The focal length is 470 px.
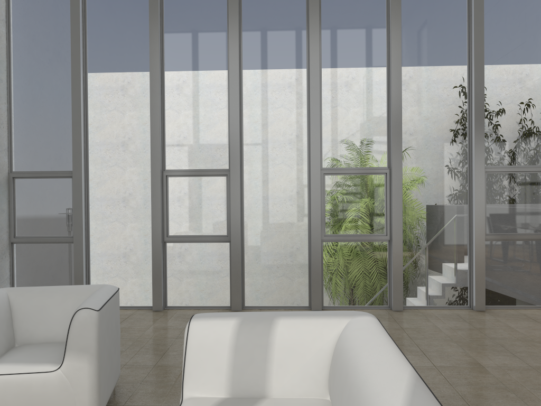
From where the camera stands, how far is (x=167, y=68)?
5.47 metres

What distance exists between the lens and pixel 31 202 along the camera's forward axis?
5547 mm

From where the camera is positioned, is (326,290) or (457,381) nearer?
(457,381)

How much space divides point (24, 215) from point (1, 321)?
121 inches

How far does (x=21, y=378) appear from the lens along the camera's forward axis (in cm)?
251

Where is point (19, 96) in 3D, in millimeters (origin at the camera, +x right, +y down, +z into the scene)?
(-2968, -1258, 5536)

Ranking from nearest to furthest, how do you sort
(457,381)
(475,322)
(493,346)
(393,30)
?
(457,381) → (493,346) → (475,322) → (393,30)

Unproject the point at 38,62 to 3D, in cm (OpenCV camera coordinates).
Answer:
(-274, -166, 552)

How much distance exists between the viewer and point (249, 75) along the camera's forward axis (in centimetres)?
543

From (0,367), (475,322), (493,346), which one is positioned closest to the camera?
(0,367)

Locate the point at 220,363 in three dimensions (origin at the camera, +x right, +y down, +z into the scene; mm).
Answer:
(-236, 751, 2193)

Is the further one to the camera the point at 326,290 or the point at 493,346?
the point at 326,290

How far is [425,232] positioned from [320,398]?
3.61 m

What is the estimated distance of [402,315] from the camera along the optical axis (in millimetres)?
5062

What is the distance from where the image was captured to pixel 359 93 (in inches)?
212

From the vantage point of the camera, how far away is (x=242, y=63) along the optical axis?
17.8 feet

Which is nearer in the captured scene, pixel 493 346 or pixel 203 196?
pixel 493 346

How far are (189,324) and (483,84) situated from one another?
446cm

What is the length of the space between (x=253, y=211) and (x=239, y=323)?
3222 mm

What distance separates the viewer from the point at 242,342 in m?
2.21

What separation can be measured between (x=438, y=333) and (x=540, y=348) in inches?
32.8

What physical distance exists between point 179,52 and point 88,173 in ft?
5.81

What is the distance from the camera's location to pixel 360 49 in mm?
5376
